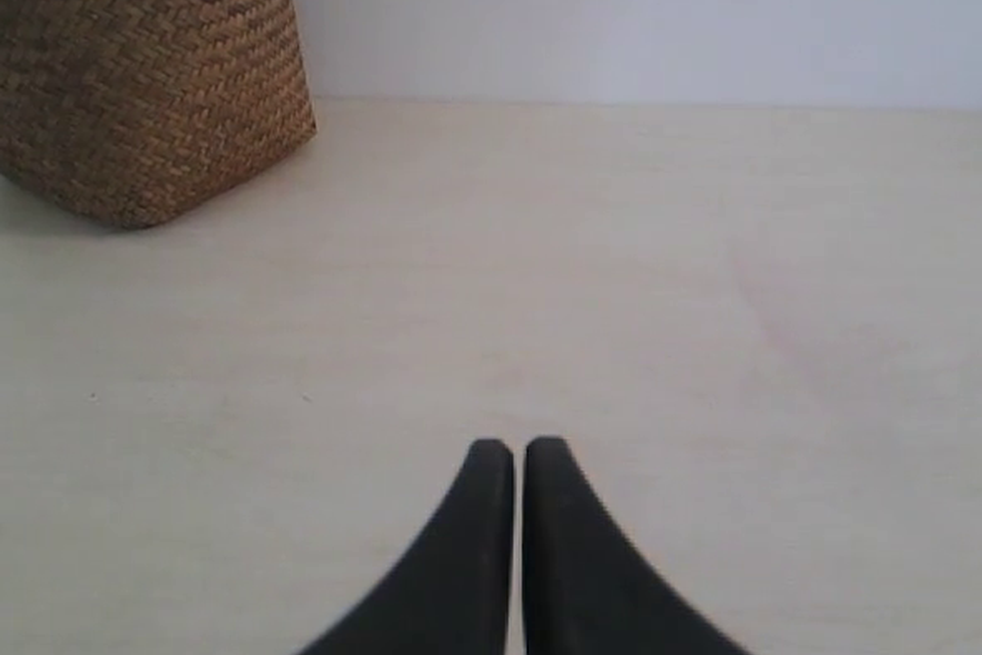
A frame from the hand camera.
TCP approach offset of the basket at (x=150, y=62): 0.36 metres
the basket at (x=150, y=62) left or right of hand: left
